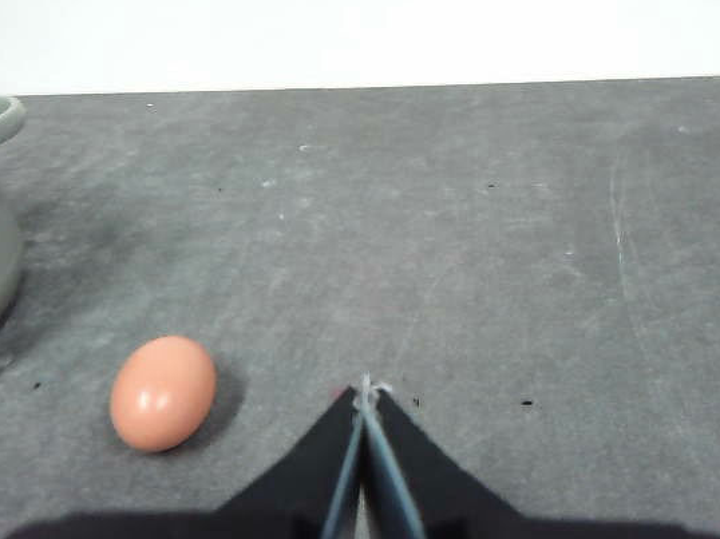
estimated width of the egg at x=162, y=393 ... 2.1 in
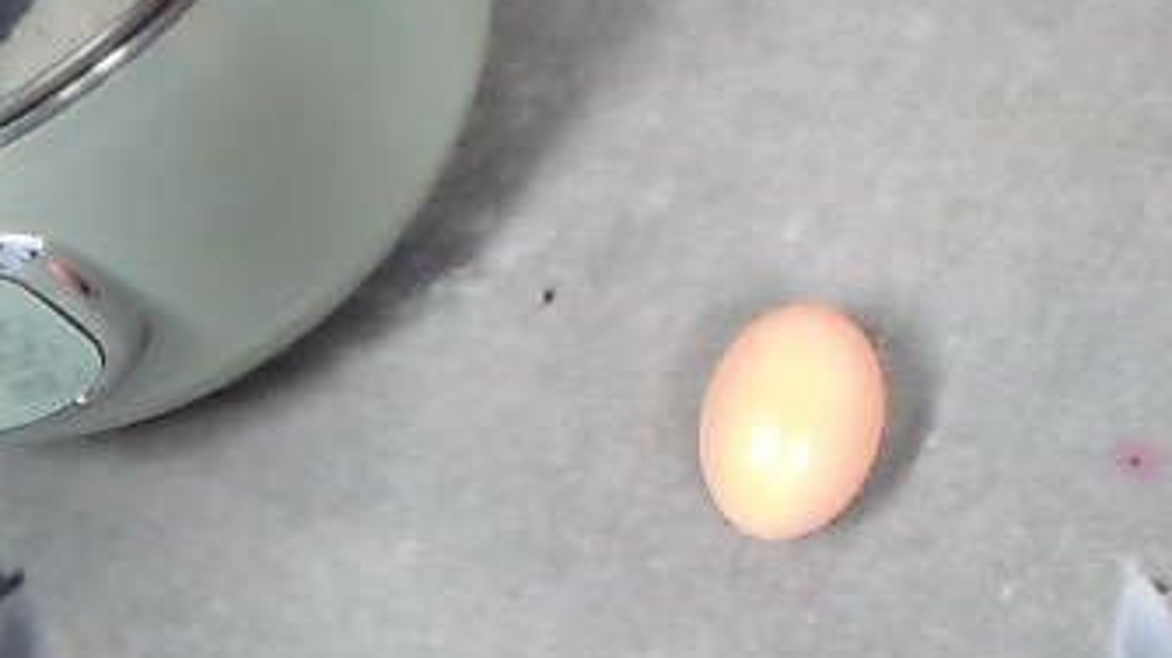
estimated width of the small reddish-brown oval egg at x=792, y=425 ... 1.8 in
